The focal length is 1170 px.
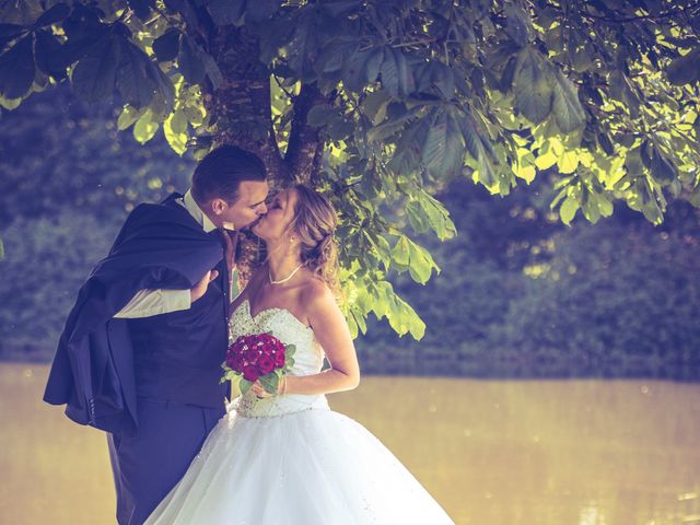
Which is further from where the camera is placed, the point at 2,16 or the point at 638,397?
the point at 638,397

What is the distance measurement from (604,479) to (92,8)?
21.5ft

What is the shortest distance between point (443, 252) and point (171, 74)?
11.4m

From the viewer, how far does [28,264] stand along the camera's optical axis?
685 inches

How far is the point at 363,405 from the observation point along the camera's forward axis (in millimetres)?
12484

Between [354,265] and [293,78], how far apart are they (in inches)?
51.3

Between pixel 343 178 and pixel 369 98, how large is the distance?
6.88ft

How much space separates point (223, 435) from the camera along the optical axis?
464 centimetres

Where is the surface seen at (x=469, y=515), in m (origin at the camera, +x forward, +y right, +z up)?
(8.08, 0.82, -1.74)

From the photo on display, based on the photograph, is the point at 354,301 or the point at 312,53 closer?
the point at 312,53

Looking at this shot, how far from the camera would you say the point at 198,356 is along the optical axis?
4.50m

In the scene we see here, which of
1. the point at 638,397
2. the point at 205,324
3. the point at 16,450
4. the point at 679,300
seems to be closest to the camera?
the point at 205,324

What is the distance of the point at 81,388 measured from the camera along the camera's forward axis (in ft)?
13.7

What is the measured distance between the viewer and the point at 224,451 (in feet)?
14.9

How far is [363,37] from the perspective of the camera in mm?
3658

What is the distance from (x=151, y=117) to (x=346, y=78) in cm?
293

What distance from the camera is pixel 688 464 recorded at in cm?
992

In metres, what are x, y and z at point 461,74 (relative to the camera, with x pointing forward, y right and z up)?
(3.84, 0.36, 0.61)

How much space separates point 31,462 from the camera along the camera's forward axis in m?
9.68

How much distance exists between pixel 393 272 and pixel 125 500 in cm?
1246

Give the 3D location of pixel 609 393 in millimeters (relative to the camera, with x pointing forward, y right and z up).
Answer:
(13672, 3025, -1522)

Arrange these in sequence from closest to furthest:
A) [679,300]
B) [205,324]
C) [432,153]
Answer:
[432,153], [205,324], [679,300]
